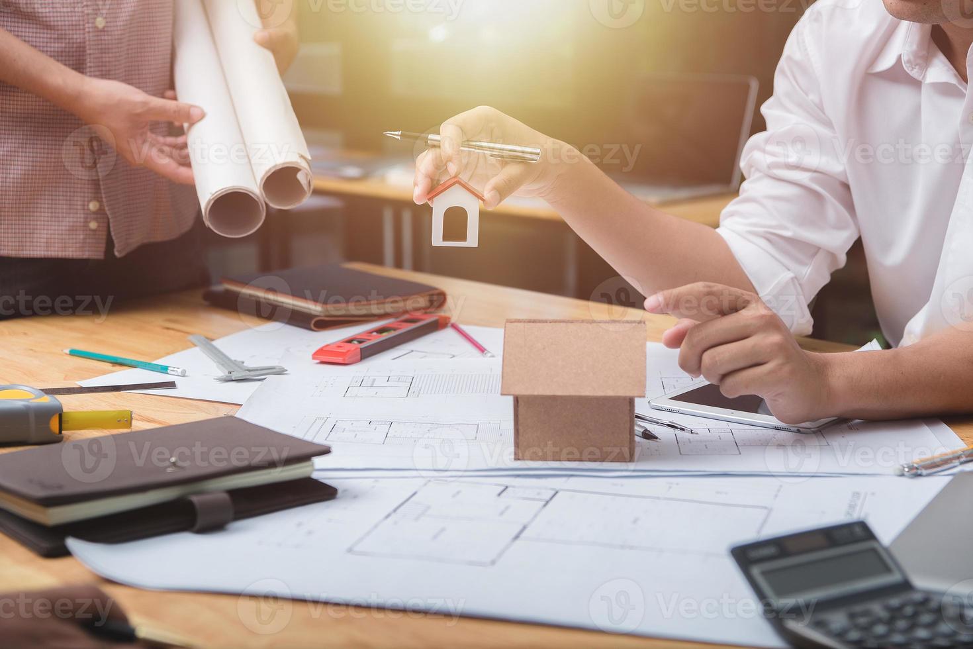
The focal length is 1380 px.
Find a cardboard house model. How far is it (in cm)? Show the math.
Pixel: (574, 388)
Edges: (562, 320), (586, 461)
Size in pixels = √((586 − 562)² + (461 − 320)²) = 143 px
True size ≈ 10.1 cm
Depth = focal length × true size ÷ size in pixels = 1380 × 10.1 ÷ 143 = 97.5 cm
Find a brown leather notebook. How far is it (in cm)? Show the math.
Pixel: (325, 295)
Edges: (204, 295), (444, 297)
Size in pixels = √((444 − 204)² + (297 − 295)²) = 240 px
True size ≈ 23.6 cm
Depth = focal length × true size ÷ size in pixels = 1380 × 23.6 ÷ 240 = 135.7 cm
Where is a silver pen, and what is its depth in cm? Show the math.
Pixel: (477, 146)
Edges: (385, 132), (539, 155)
Size in pixels = √((539 − 385)² + (155 − 132)²) = 156 px
True size ≈ 12.9 cm
Depth = focal length × true size ÷ size in pixels = 1380 × 12.9 ÷ 156 = 114.1 cm
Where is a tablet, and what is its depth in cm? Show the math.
Pixel: (729, 408)
Edges: (651, 399), (834, 420)
Size in pixels = √((834 − 651)² + (420 − 399)²) = 184 px
True size ≈ 14.5 cm
Depth = focal length × true size ÷ size in pixels = 1380 × 14.5 ÷ 184 = 108.8 cm
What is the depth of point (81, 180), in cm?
132.6
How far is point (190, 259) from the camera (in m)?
1.507
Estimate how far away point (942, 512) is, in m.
0.900
